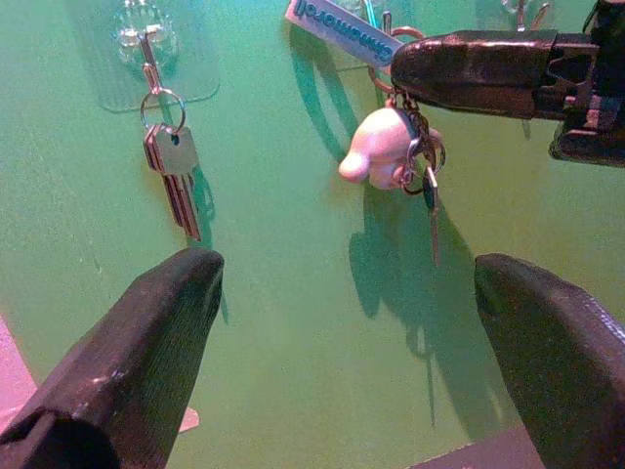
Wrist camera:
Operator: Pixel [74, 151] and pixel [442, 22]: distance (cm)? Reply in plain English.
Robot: A straight line from pixel [74, 151] to pixel [442, 22] would be 18.0 centimetres long.
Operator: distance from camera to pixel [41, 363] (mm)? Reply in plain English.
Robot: The estimated depth of pixel [41, 363] from the camera is 192 millimetres.
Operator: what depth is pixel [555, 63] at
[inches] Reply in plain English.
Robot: From the viewpoint of this photo, pixel [555, 63] is 5.2 inches away.
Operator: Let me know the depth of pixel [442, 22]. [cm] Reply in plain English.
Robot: The distance between the lens and pixel [442, 22] is 19.4 centimetres.
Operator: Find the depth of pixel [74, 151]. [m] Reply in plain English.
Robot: From the viewpoint of this photo, pixel [74, 151] is 0.168 metres away.
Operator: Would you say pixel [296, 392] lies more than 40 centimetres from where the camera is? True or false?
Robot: false
